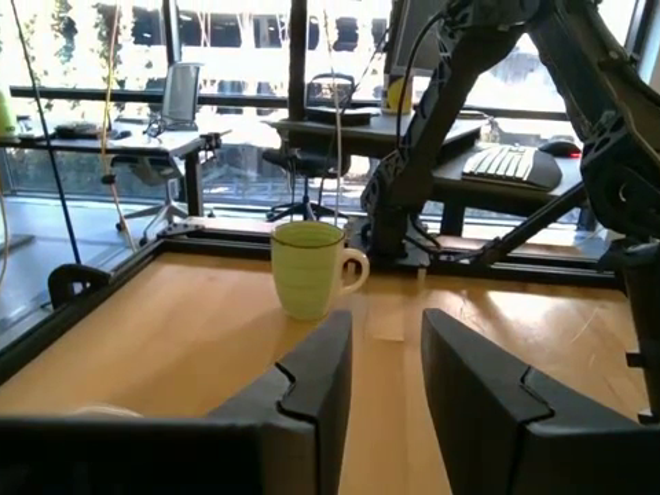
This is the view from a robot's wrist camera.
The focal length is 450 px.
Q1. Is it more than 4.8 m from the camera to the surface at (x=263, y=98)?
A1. No

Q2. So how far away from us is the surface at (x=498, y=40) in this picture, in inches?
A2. 17.0 in

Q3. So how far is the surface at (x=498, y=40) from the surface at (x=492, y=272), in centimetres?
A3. 35.8 cm

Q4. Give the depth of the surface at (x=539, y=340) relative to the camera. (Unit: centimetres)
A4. 53.7 cm

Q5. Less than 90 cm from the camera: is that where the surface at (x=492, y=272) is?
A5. Yes

